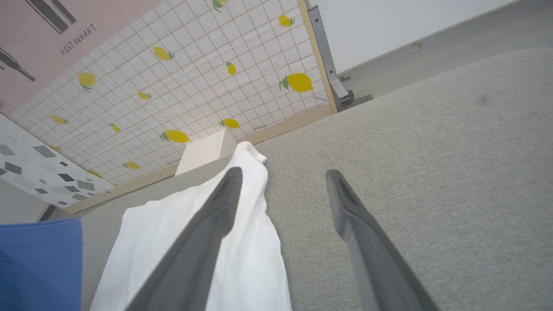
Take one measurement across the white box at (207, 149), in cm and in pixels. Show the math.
Physical size ≈ 25.2 cm
Opposite edges: (180, 160), (234, 139)
Size in pixels = √((234 - 180)² + (160 - 139)²) = 58 px
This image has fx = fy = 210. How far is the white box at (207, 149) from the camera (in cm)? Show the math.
Depth = focal length · physical size / size in pixels = 210 · 25.2 / 58 = 91.2 cm
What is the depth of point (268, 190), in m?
0.29
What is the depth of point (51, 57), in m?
0.69
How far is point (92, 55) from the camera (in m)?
0.70
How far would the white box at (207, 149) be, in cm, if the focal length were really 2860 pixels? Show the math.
Depth = focal length · physical size / size in pixels = 2860 · 25.2 / 58 = 1242.6 cm
